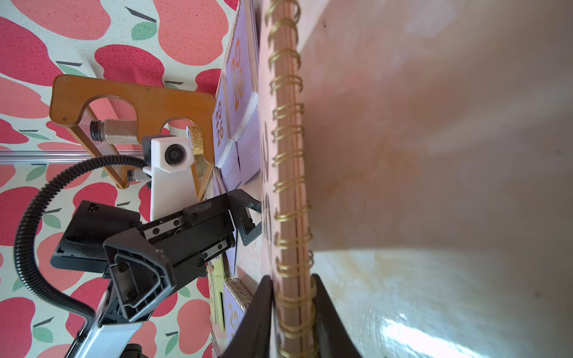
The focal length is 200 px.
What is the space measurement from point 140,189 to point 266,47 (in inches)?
41.03

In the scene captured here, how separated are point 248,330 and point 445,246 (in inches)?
3.41

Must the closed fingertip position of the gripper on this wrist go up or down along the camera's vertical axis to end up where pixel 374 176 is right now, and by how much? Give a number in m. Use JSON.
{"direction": "up", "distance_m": 0.049}

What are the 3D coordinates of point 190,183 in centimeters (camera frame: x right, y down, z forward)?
(-10.9, 1.0, 22.4)

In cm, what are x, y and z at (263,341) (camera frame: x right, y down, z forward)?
(-0.8, 5.2, 6.7)

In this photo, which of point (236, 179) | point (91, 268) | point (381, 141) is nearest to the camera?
point (381, 141)

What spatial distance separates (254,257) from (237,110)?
0.683 feet

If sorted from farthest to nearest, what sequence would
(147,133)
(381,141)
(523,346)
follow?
(147,133) → (381,141) → (523,346)

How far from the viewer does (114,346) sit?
254 millimetres

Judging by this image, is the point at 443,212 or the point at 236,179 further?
the point at 236,179

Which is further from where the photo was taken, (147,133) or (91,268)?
(147,133)

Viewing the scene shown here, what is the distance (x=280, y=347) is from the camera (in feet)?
0.233

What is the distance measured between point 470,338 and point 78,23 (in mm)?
633

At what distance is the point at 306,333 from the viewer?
0.231ft

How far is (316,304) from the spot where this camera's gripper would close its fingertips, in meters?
0.020

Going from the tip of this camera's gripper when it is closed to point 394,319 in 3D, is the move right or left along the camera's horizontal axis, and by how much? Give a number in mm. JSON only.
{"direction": "right", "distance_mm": 58}

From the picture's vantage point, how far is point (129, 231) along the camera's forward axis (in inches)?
6.51

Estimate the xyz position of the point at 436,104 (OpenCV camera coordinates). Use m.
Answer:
(0.065, -0.028, 0.088)

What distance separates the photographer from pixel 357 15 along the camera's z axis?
12.1 centimetres

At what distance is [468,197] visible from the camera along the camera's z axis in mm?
80

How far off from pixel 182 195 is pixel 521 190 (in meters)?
0.250

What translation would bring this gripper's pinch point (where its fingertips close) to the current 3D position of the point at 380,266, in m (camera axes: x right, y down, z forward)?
(0.053, 0.000, 0.021)

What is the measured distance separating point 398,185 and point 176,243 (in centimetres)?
19.9

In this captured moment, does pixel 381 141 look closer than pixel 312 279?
No

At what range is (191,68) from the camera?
503mm

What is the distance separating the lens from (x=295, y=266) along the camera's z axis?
72 millimetres

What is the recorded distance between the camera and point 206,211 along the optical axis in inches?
8.83
